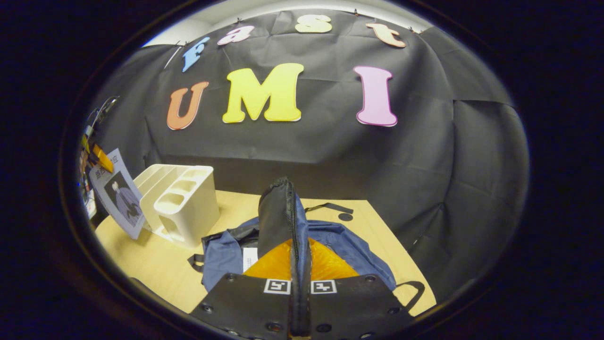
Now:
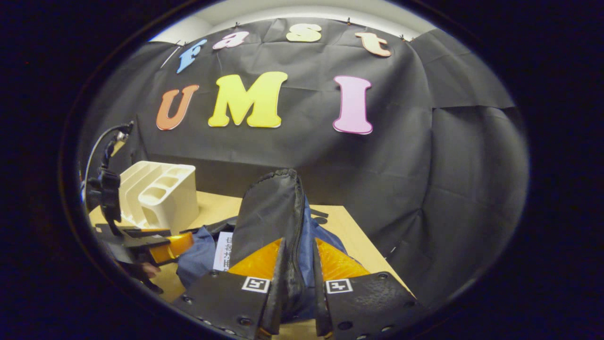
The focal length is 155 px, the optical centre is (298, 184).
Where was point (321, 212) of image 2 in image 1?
[346, 208]
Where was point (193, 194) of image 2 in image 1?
[212, 195]
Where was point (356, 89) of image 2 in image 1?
[378, 79]
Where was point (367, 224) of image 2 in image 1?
[391, 218]
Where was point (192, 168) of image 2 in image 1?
[210, 169]
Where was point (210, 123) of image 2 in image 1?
[225, 119]
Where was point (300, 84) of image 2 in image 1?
[317, 75]
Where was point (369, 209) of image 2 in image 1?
[393, 203]
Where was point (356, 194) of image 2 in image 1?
[380, 188]
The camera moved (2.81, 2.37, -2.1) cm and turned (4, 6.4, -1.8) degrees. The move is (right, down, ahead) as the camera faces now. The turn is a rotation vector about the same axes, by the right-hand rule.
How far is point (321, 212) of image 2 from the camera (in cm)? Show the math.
Same point in image 1: (346, 208)
Lens distortion: small
Corrected for the turn = (346, 208) rotated by (-4, -6.4, 1.8) degrees = (327, 220)
Disparity in y = 220 − 212 = 8 px, too small to triangulate
Estimated depth ≈ 64.1 cm
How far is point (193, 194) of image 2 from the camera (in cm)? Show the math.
Same point in image 1: (212, 195)
Lens distortion: too large to triangulate
Estimated depth ≈ 42.7 cm
